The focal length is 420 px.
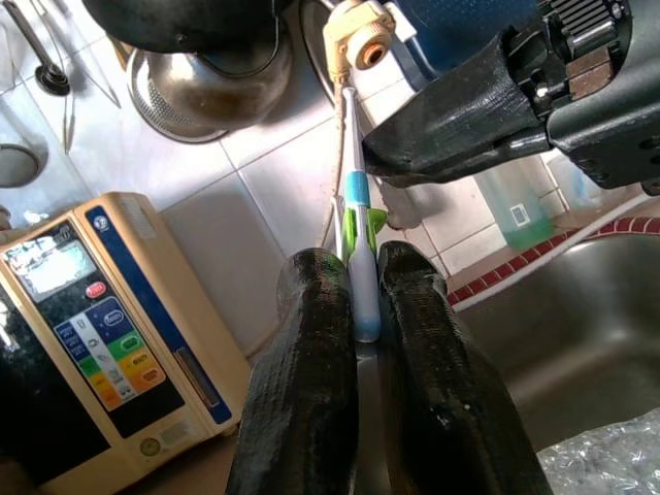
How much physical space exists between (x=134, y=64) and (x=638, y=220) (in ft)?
2.015

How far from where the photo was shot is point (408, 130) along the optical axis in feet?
0.424

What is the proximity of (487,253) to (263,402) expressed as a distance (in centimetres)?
59.1

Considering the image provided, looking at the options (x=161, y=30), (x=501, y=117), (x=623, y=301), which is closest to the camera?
(x=501, y=117)

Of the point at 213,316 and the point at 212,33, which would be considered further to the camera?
the point at 213,316

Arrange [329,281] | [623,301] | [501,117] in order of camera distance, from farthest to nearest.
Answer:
[623,301], [501,117], [329,281]

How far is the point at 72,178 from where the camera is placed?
57.5cm

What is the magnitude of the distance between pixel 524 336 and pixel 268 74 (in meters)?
0.442

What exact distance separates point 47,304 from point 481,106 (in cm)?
45.3

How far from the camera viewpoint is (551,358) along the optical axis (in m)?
0.511

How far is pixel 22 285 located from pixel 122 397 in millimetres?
149

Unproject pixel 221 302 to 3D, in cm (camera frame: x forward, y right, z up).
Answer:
(59.3, -16.1, -8.0)

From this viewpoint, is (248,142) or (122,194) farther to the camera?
(248,142)

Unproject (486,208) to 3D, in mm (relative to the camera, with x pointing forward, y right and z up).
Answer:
(599, 221, 55)

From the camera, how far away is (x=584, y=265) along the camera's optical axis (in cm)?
49.1

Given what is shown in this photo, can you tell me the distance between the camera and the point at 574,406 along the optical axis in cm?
46.5

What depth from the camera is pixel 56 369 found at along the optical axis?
16.32 inches

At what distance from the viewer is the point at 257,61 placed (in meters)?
0.470

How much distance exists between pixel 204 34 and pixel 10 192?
38.1cm

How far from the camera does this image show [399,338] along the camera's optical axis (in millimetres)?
67

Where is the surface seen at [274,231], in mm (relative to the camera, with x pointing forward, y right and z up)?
(591, -84, 22)

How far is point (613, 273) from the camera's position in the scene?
0.476 metres

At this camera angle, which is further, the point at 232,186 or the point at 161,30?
the point at 232,186
